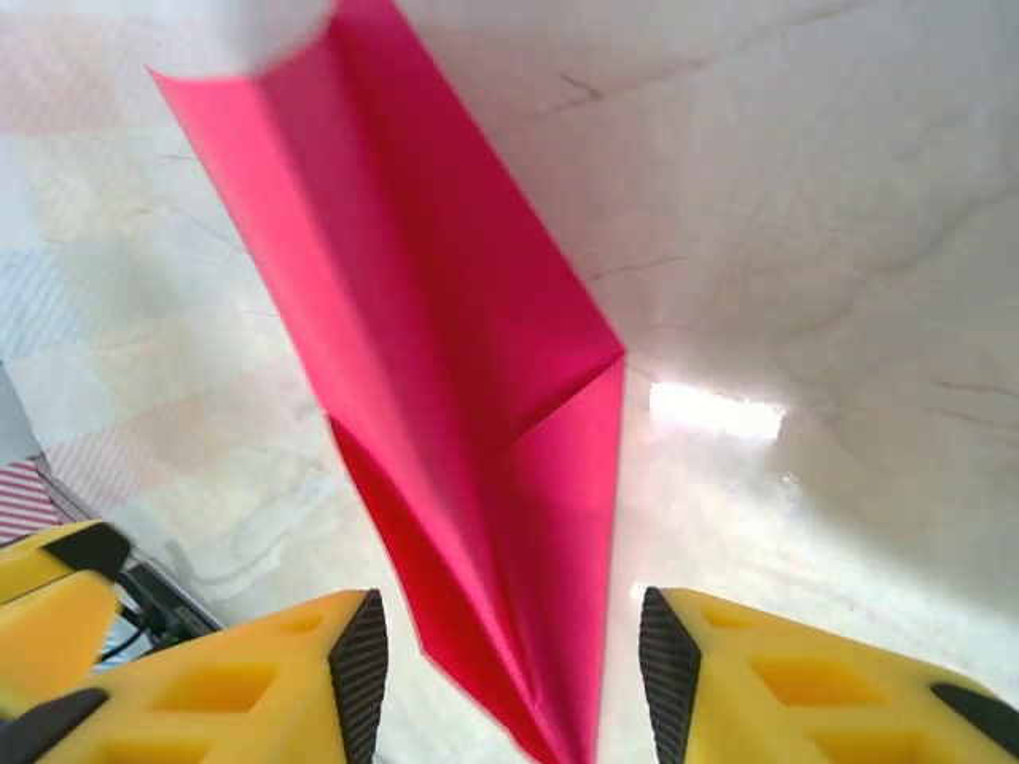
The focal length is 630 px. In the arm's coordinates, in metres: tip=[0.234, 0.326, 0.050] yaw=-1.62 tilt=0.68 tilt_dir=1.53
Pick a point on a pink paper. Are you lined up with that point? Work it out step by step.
Pink paper: at (462, 357)
Where the gripper would land if it went straight down: (644, 490)
Error right in the image ≈ -0.034 m
Error up in the image ≈ 0.023 m
Image right, in the arm's axes = (cos(yaw), sin(yaw)) = (cos(-1.62), sin(-1.62)) = (-0.049, -0.999)
Image up, in the arm's axes = (-sin(yaw), cos(yaw)) = (0.999, -0.049)
Move = error right × image right + error up × image up = -0.034 × (-0.049, -0.999) + 0.023 × (0.999, -0.049) = (0.025, 0.033) m
New position = tip + move = (0.234, 0.326) + (0.025, 0.033) = (0.259, 0.359) m
Length of the move = √(0.025² + 0.033²) = 0.041 m
Lined up (within 0.02 m)? 0.041 ≥ 0.02, so no
